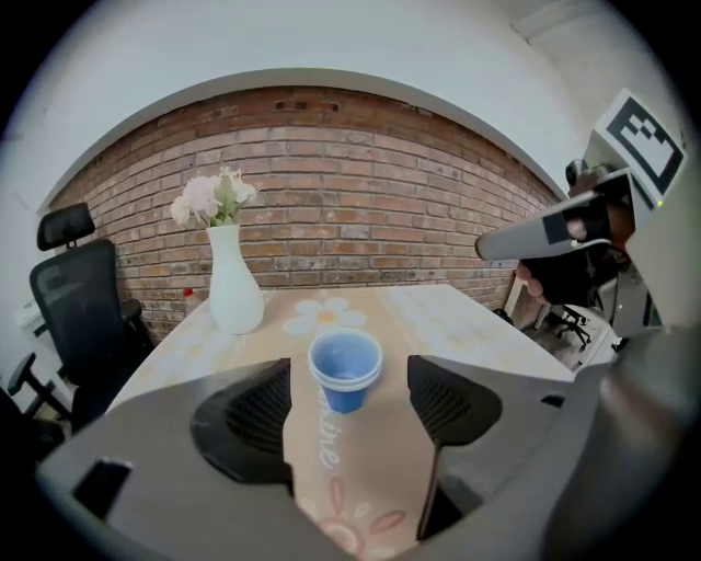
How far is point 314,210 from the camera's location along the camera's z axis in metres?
0.55

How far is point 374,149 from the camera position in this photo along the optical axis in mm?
510

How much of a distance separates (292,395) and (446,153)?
36.23 inches

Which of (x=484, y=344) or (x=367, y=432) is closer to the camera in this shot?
(x=367, y=432)

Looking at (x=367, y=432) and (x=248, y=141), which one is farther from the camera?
(x=248, y=141)

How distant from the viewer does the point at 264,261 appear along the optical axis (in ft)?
1.89

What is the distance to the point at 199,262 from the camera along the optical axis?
1.701 feet

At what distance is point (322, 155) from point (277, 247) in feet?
1.19

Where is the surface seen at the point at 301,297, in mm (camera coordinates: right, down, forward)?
(-136, 50, 441)

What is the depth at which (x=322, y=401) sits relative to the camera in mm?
181

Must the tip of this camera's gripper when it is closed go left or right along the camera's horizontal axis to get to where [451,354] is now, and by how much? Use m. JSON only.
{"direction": "right", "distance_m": 0.172}

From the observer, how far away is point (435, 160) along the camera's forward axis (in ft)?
1.83

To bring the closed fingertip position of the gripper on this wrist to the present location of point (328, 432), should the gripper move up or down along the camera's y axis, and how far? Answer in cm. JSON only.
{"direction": "down", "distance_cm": 11.7}

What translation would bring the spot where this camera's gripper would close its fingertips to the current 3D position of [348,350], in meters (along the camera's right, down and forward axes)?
(-0.011, 0.029, 0.073)

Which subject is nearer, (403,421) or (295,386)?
(403,421)

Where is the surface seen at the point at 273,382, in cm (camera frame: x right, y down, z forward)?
(-3.6, 4.7, 6.4)

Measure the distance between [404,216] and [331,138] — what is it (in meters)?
0.40

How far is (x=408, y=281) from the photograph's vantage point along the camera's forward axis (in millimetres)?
729

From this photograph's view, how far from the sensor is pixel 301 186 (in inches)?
20.21

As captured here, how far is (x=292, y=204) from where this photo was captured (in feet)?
1.73

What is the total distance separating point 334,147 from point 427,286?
0.58 meters

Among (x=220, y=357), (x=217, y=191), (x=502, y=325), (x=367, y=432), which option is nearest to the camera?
(x=367, y=432)

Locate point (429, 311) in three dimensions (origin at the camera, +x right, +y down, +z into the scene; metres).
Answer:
(0.198, 0.082, 0.393)

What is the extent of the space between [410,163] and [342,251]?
439 millimetres

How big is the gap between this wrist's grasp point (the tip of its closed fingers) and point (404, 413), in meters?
0.14

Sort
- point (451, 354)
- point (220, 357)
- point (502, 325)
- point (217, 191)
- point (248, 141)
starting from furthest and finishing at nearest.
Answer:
point (248, 141) → point (502, 325) → point (451, 354) → point (220, 357) → point (217, 191)

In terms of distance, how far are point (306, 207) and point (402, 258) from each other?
1.414 ft
